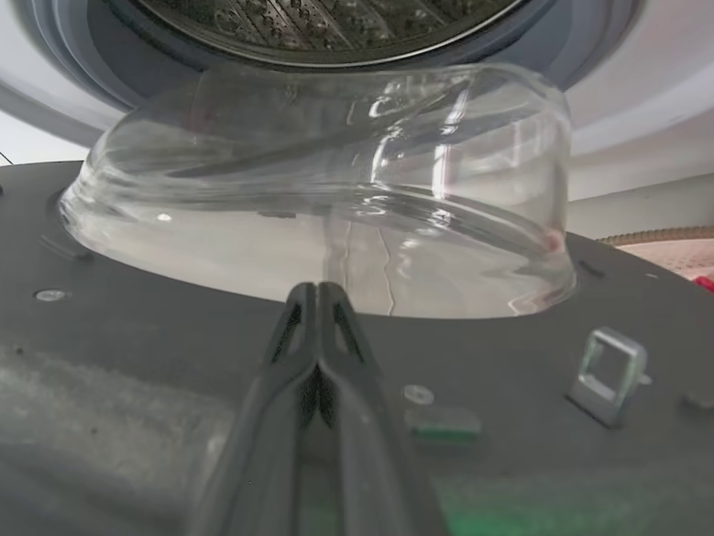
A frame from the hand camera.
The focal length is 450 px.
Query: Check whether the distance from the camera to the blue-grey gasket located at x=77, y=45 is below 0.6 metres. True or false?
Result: true
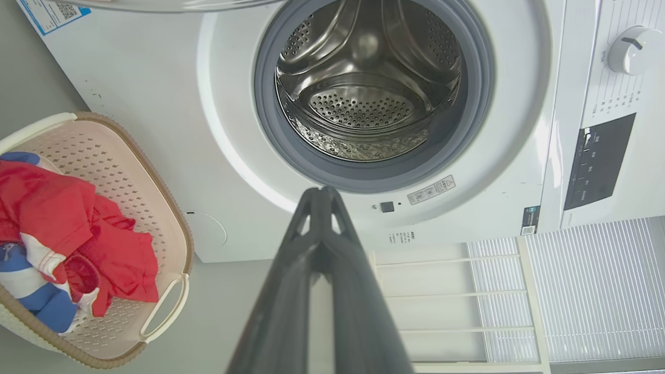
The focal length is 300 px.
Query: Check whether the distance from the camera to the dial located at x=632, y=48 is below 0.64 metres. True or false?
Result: true
